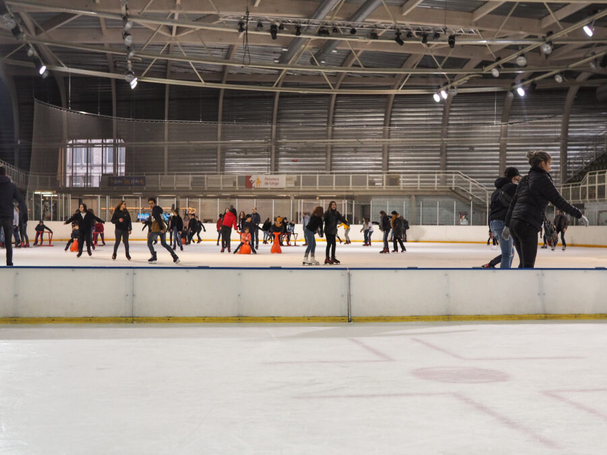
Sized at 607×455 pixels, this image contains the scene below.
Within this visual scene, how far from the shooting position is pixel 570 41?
2626 cm

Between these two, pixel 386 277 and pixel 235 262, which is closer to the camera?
pixel 386 277

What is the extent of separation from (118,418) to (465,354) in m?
3.19

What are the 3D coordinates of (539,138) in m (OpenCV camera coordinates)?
(12.65, -4.78, 38.85)

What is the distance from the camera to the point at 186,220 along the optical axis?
29708 millimetres

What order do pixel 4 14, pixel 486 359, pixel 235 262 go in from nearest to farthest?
pixel 486 359
pixel 235 262
pixel 4 14

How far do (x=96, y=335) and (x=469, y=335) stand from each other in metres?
3.69

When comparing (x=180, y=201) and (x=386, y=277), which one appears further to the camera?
(x=180, y=201)

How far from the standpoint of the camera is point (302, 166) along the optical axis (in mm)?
40563

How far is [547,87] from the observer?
38.8 m

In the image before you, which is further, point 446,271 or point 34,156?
point 34,156

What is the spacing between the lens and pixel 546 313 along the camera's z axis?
8.62m

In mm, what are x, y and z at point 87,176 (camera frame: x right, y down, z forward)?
(-11303, -2645, 37718)

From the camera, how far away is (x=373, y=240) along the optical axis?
36.7 metres

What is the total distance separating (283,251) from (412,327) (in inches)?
662

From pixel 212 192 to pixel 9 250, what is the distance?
27.9m

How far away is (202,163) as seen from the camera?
1593 inches

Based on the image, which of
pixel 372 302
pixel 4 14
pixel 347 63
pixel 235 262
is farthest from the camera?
pixel 347 63

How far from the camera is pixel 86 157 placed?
3791 cm

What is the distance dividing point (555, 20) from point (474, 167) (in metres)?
15.7

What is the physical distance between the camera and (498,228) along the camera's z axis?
32.8ft

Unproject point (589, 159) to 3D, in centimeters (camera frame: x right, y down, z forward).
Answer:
(1524, -363, 3855)

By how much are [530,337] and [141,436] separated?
465 cm
